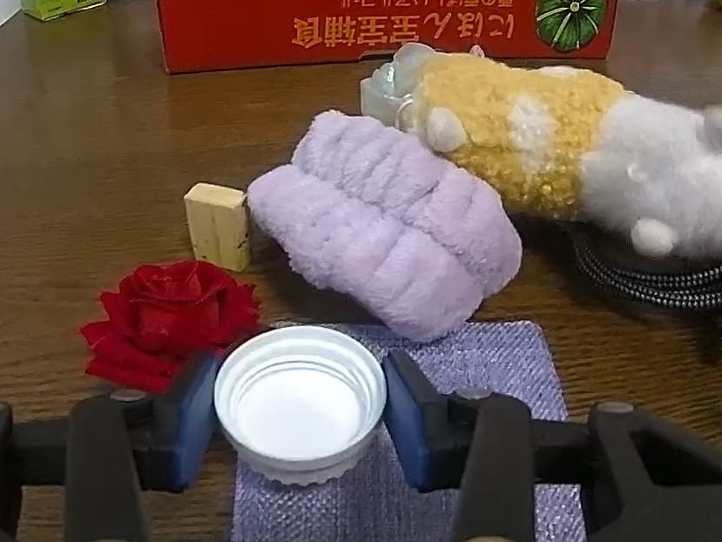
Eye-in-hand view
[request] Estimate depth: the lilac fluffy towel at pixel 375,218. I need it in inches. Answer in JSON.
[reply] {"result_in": 7.8}
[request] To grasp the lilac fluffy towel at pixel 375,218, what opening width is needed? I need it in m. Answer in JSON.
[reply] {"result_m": 0.051}
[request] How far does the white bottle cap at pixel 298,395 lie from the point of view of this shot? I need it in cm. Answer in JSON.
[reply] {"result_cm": 14.4}
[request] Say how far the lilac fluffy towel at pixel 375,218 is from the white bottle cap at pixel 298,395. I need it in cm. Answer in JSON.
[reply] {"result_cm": 7.1}
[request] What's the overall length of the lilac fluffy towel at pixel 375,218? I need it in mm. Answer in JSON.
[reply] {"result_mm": 83}
